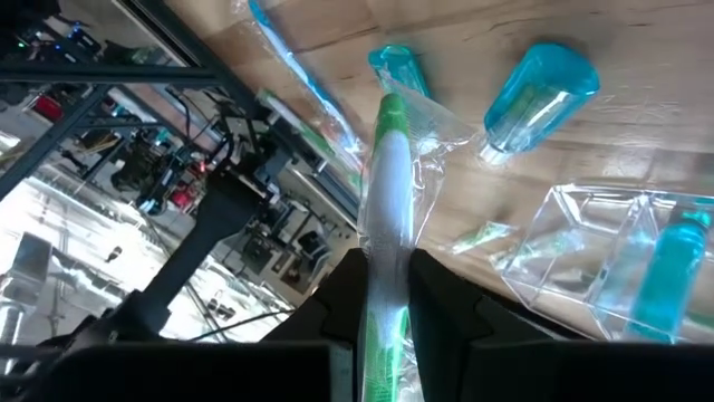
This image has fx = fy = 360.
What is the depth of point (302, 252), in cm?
509.1
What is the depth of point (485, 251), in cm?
47.1
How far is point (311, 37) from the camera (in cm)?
28.1
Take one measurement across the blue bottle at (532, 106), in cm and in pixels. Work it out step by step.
Real span ≈ 3.5 cm
Edges: (507, 81), (555, 129)
Span in pixels = √((555 - 507)² + (129 - 81)²) = 68 px
